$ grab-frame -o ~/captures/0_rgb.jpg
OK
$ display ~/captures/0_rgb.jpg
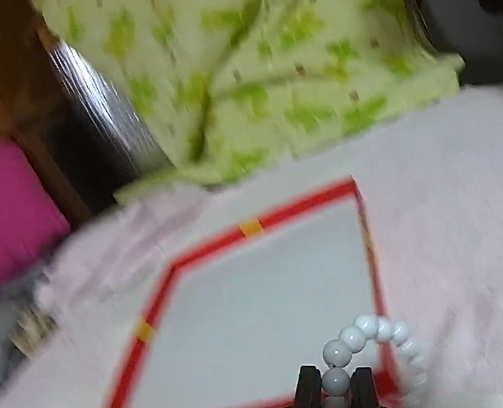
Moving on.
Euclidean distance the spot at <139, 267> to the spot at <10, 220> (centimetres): 49.0
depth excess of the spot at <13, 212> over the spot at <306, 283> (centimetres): 55.8
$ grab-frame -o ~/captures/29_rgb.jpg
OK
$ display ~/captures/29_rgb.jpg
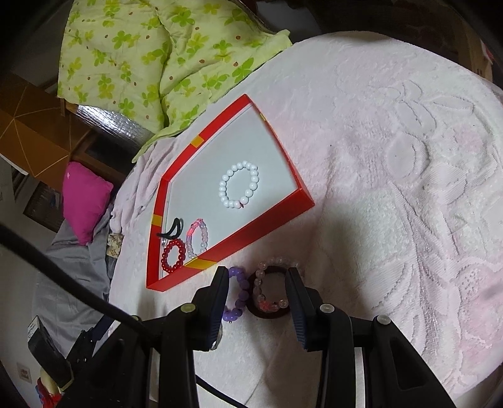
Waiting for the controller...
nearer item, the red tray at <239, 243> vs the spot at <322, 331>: spot at <322, 331>
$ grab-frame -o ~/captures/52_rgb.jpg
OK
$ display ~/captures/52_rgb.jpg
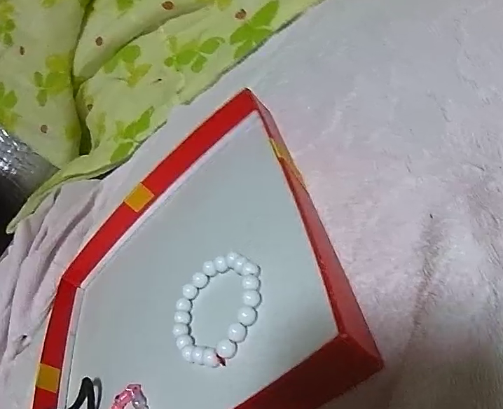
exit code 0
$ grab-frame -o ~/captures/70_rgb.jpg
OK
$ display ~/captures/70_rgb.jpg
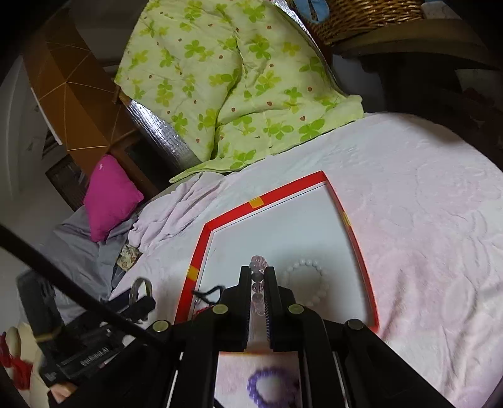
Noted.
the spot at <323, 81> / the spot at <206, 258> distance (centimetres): 75.8
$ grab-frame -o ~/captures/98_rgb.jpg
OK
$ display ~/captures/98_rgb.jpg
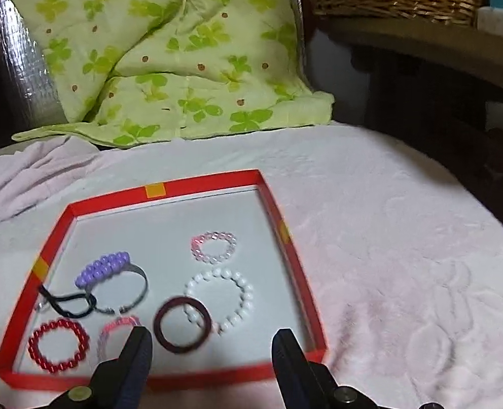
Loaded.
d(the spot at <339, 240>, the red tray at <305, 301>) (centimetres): 10.8
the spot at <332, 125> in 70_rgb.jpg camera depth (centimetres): 48.1
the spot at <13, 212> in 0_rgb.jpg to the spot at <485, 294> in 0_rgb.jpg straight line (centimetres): 105.2
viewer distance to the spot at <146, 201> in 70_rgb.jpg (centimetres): 88.3
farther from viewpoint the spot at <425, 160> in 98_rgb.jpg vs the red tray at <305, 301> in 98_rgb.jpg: spot at <425, 160> in 98_rgb.jpg
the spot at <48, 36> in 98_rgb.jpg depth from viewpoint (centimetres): 70.7
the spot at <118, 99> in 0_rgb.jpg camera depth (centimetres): 112.9
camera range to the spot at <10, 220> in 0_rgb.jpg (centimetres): 90.1
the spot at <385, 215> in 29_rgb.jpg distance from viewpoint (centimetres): 12.3
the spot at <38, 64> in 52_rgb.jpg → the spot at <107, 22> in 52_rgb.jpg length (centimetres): 16.6
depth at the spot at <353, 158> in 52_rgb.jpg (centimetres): 24.5
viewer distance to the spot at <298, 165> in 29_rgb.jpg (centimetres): 20.1
